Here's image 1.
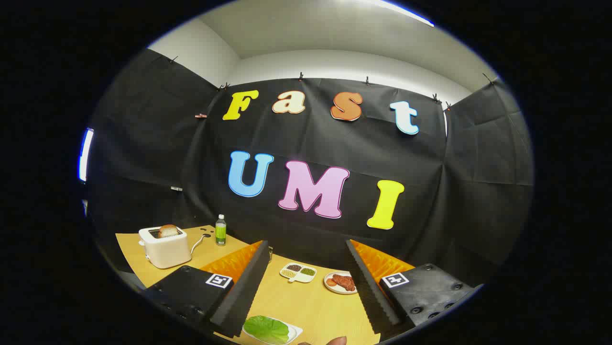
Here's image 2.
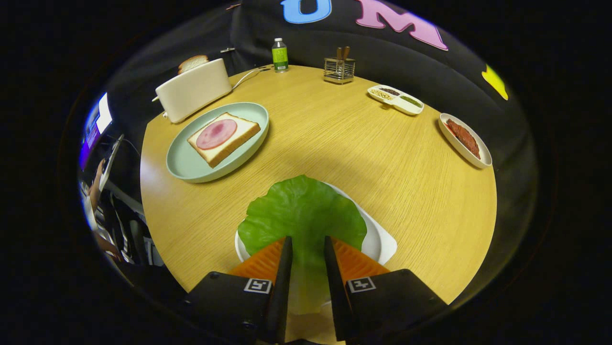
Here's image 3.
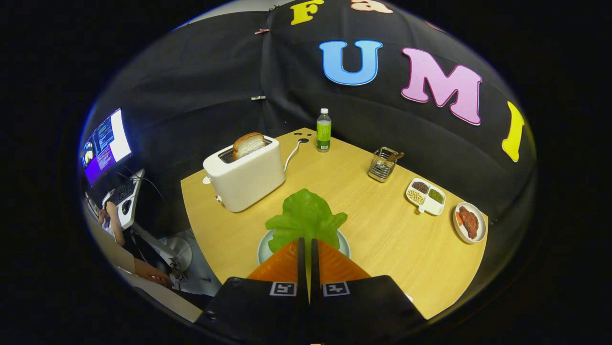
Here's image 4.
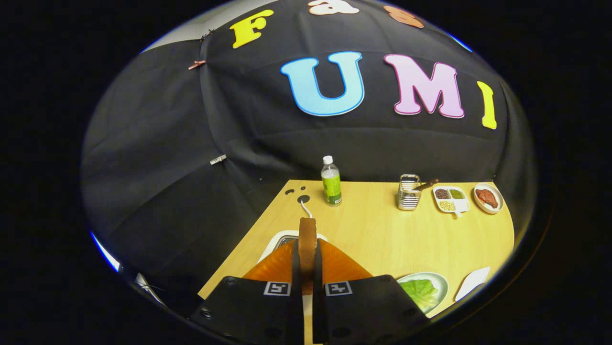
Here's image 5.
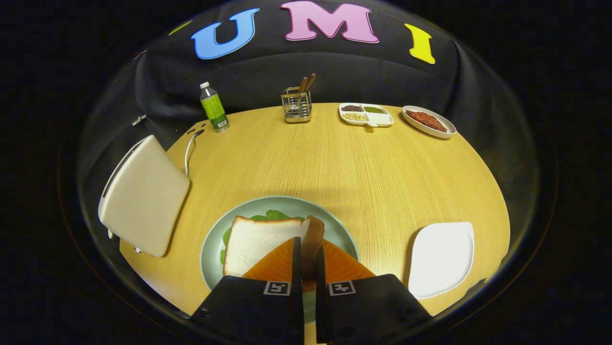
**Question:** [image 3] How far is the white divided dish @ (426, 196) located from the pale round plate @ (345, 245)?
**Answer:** Close to 0.341 m.

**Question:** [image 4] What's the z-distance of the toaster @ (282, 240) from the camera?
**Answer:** Close to 0.303 m.

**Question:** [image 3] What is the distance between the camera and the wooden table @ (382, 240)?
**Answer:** Looks like 0.335 m.

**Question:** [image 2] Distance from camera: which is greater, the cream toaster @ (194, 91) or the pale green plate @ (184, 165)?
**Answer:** the cream toaster

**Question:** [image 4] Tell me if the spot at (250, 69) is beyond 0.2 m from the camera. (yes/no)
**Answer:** Yes

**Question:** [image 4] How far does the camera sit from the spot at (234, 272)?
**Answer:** That's 0.358 m.

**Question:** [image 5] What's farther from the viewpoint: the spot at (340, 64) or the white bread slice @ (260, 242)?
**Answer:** The spot at (340, 64), I'd say.

